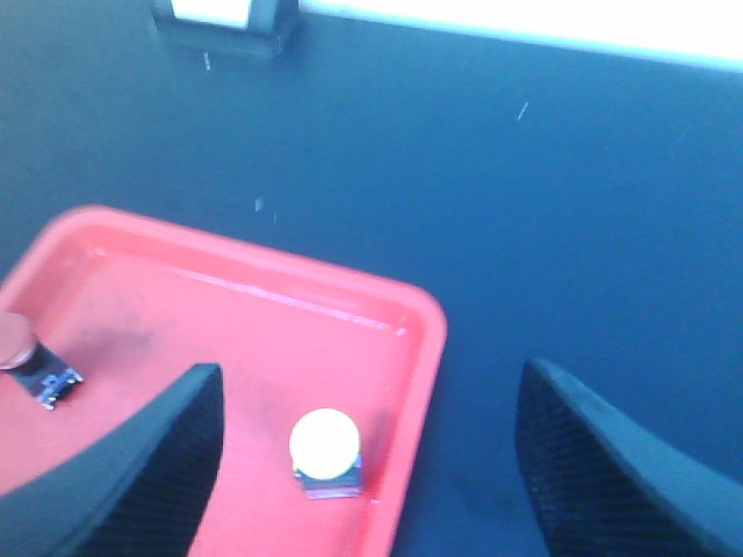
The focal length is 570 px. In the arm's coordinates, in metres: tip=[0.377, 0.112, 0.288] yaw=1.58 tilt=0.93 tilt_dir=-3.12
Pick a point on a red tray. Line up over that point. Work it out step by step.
Red tray: at (132, 296)
Where the gripper would land: (370, 548)
Offset right in the image ≈ -0.195 m
Offset up in the image ≈ 0.190 m
Image right, in the arm's axes = (cos(yaw), sin(yaw)) = (cos(1.58), sin(1.58)) = (-0.009, 1.000)
Image up, in the arm's axes = (-sin(yaw), cos(yaw)) = (-1.000, -0.009)
Move = offset right × image right + offset up × image up = -0.195 × (-0.009, 1.000) + 0.190 × (-1.000, -0.009) = (-0.188, -0.197) m
Target = tip + move = (0.377, 0.112) + (-0.188, -0.197) = (0.189, -0.085) m
Length of the move = √((-0.188)² + (-0.197)²) = 0.272 m
Lined up before moving (within 0.02 m)? 0.272 ≥ 0.02, so no
